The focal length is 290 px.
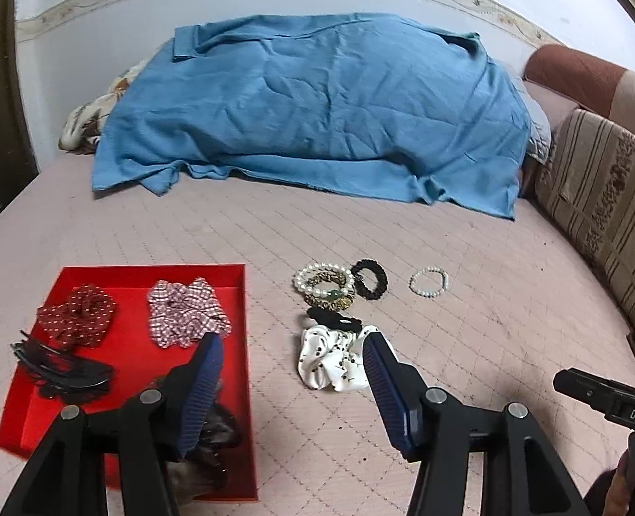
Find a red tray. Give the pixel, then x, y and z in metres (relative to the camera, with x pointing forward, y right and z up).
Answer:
(232, 276), at (0.314, -0.093, -0.021)

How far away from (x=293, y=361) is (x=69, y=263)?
1.117ft

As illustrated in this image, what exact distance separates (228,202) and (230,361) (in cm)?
29.2

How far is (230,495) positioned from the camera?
0.15 meters

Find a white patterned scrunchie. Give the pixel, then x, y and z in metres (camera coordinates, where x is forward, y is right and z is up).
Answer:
(335,365), at (0.227, 0.015, -0.087)

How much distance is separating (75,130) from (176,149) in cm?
37.3

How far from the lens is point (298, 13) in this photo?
2.014 feet

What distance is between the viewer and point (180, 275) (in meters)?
0.30

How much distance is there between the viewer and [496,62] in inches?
22.00

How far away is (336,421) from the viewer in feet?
0.73

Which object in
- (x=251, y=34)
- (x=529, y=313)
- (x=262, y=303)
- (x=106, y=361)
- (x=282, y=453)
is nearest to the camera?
(x=282, y=453)

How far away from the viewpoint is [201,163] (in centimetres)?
54.2

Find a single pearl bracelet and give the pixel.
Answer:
(429, 282)

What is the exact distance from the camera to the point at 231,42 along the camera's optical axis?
58.8 cm

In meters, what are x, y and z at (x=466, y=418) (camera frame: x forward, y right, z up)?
(0.065, 0.042, -0.044)

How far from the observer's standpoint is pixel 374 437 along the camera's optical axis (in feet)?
0.70

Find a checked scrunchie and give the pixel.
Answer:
(185,312)

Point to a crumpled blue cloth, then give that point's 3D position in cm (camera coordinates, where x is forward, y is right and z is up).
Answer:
(321, 105), at (49.3, 1.1, 28.4)

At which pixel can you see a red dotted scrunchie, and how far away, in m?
(77, 312), 0.221 m

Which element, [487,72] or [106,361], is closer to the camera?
[106,361]

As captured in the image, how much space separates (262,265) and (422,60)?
0.52 m

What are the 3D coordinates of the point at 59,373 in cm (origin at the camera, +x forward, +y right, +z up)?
(16.2, -21.8, -10.0)

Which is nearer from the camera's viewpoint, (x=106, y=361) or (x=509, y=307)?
(x=106, y=361)
